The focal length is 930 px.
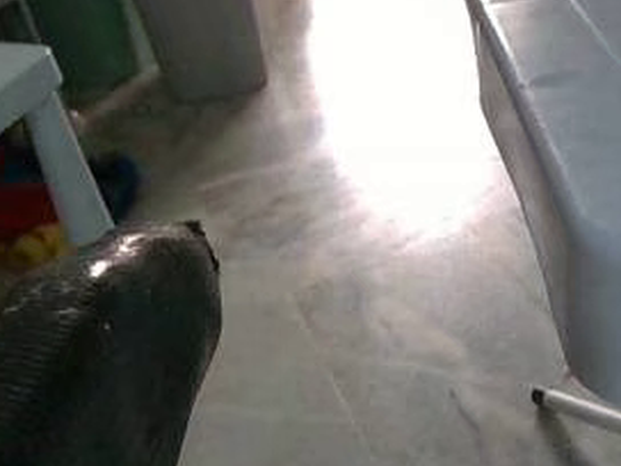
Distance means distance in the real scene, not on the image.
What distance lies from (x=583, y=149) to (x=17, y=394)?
182 millimetres

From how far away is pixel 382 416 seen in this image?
1153 millimetres

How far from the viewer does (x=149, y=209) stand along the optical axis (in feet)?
5.430

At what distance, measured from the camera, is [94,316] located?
7.8 cm

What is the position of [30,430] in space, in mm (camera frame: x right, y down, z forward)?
(-19, 13, 67)

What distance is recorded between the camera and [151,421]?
0.086 metres

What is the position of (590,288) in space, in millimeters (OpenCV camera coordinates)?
(60, 12, 195)

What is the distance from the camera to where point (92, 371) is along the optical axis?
7.4 centimetres

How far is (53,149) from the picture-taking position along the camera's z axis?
1204mm

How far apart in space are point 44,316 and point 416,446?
3.488 ft

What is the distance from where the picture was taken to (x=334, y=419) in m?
1.166

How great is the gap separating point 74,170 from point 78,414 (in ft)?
3.928

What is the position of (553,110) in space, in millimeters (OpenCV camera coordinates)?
(66, -33, 246)

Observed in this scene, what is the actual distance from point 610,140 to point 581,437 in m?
0.908

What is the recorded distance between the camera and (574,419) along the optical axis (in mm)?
1087

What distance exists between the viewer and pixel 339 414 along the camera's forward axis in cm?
116.8
